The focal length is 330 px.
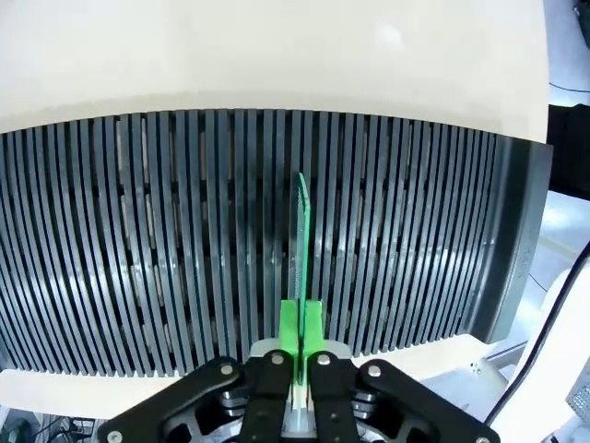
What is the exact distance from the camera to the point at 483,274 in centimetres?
24.5

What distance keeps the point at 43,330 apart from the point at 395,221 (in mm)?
262

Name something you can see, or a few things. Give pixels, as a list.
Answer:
- board [302, 236]

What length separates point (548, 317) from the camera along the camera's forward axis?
1.144 feet

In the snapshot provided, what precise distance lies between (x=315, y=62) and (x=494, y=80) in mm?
157

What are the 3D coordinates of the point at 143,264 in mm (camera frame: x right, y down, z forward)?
(-93, 21, 188)

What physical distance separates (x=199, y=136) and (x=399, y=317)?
0.630 ft

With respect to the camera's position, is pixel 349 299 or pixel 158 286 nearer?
pixel 158 286

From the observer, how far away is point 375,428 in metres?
0.096

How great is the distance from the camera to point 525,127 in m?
0.241

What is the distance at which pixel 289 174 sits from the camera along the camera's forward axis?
0.190 m

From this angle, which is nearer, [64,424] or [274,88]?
[274,88]

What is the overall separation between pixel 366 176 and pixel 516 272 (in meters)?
0.157

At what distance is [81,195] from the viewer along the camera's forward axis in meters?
0.161

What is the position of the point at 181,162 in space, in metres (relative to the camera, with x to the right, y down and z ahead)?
(-0.061, -0.036, 0.169)

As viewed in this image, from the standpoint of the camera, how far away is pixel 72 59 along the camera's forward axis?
15.1 centimetres

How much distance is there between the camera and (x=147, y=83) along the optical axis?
17.0cm

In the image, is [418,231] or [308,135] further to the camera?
[418,231]
